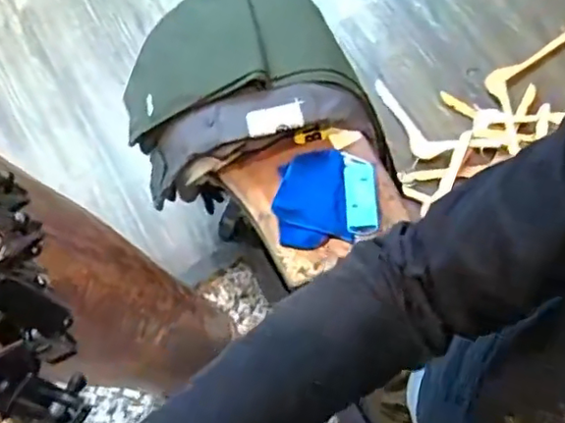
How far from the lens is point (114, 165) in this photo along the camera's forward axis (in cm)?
161.1

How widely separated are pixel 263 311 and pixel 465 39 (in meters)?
0.88

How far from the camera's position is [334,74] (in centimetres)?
108.0

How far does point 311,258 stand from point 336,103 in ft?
0.92

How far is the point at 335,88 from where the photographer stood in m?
1.08

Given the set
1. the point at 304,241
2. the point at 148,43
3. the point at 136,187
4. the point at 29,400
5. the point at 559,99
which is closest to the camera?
the point at 29,400

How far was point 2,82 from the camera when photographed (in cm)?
174.1

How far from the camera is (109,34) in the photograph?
68.89 inches

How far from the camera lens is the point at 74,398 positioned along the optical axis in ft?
1.01

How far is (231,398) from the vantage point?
34.3cm

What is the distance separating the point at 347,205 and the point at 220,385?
2.315 feet

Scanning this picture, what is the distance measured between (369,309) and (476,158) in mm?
1192

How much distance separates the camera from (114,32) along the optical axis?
175.1 cm

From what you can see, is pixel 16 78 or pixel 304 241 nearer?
pixel 304 241

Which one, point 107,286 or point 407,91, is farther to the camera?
point 407,91

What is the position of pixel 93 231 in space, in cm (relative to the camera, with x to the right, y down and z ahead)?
(-20.7, 2.2, 67.9)

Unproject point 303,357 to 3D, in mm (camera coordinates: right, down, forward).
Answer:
(12, 85, 352)

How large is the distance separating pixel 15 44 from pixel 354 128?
1181mm

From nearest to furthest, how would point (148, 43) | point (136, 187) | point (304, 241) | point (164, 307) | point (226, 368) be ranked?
point (226, 368), point (164, 307), point (304, 241), point (148, 43), point (136, 187)

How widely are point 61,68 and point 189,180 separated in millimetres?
828

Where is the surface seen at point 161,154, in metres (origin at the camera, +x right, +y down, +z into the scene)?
(-0.230, -0.109, 1.173)

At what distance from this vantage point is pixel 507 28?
61.95 inches
